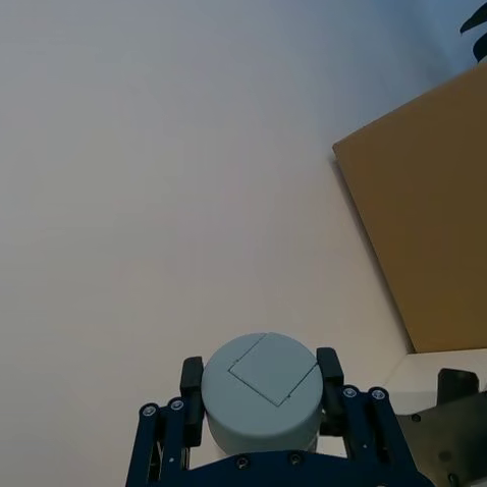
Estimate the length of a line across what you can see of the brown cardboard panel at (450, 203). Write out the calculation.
Actual span ≈ 54.4 cm
Endpoints: (450, 80), (450, 349)
Apparent span = 349 - 80 = 269 px
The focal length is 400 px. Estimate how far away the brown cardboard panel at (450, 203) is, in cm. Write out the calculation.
Distance from the camera = focal length · actual span / apparent span = 400 · 54.4 / 269 = 80.9 cm
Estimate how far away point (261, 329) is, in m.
0.655
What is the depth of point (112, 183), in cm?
54.9
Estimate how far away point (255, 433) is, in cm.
14.5
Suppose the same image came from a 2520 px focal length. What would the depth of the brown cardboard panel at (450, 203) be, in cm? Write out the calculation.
Distance from the camera = focal length · actual span / apparent span = 2520 · 54.4 / 269 = 509.6 cm
